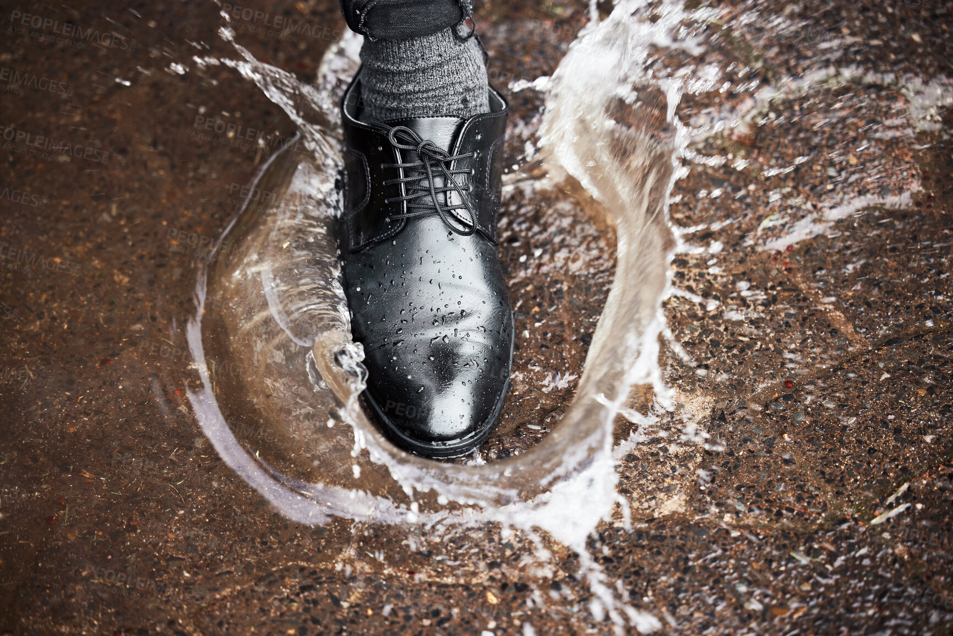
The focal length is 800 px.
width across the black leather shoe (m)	0.09
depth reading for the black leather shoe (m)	0.48
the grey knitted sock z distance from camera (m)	0.49
